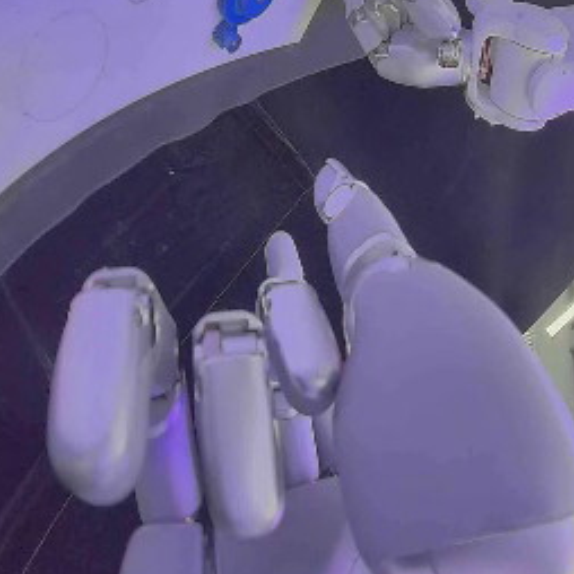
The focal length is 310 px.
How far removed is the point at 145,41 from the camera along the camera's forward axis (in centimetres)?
19.4

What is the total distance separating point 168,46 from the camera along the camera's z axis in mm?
216

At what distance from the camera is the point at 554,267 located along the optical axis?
0.918m

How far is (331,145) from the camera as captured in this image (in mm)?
1004

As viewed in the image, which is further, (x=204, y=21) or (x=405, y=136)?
(x=405, y=136)

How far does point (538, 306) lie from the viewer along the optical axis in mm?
1023

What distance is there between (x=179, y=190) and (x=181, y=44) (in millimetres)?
662

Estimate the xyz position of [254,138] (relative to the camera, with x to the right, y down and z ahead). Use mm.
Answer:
(-121, -388, 981)

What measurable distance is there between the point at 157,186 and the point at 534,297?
4.787 feet

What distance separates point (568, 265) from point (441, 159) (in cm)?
69.4

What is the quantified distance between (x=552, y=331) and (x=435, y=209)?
69.46 inches

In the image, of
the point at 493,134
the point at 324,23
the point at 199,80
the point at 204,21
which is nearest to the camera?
the point at 204,21

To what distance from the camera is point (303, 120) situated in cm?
98.5

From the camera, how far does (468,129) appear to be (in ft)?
2.678

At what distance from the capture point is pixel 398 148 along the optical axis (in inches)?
36.68

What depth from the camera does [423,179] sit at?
0.955 m

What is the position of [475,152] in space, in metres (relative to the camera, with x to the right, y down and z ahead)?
(0.610, -0.373, 0.843)

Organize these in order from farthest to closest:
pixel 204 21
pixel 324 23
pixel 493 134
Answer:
pixel 493 134
pixel 324 23
pixel 204 21

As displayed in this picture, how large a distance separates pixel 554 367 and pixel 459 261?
1.756m

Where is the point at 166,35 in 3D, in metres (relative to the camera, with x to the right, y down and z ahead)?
(-0.103, -0.152, 0.204)

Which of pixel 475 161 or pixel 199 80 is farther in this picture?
pixel 475 161

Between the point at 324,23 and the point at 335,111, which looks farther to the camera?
the point at 335,111

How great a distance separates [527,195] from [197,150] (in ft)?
3.683
